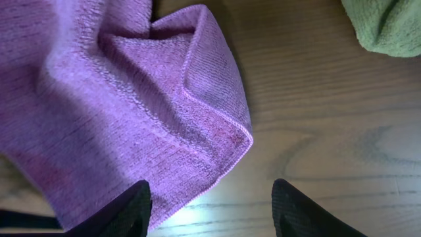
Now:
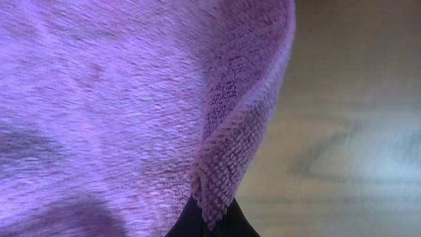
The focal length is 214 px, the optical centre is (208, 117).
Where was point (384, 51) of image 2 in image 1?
[319, 79]
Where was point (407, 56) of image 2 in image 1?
[337, 80]
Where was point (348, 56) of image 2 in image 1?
[293, 86]
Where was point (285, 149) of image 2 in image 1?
[261, 159]
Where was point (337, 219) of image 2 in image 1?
hidden
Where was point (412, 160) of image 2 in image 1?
[372, 160]
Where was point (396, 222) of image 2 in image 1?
[379, 219]
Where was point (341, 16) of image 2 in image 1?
[279, 60]
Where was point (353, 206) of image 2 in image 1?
[333, 206]
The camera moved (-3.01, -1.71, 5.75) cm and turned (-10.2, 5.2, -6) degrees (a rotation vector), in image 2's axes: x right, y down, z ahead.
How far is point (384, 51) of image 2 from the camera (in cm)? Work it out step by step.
Same point in image 1: (319, 79)
Lens distortion: small
Without the rotation = (319, 79) rotated by (10.2, -5.2, 6) degrees = (305, 52)
Parallax in x = 305 - 384 = -79 px
Pixels from centre = 305 - 208 = 97 px
Depth = (focal length * move right - pixels from centre * move ahead) / parallax = (214 * (-3.01) - 97 * 5.75) / (-79) = (-644.14 - 557.75) / (-79) = -1201.89 / (-79) = 15.2 cm
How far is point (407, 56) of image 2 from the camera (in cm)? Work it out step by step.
Same point in image 1: (337, 80)
Lens distortion: small
Without the rotation = (337, 80) rotated by (10.2, -5.2, 6) degrees = (321, 55)
Parallax in x = 321 - 407 = -86 px
Pixels from centre = 321 - 208 = 113 px
Depth = (focal length * move right - pixels from centre * move ahead) / parallax = (214 * (-3.01) - 113 * 5.75) / (-86) = (-644.14 - 649.75) / (-86) = -1293.89 / (-86) = 15.0 cm
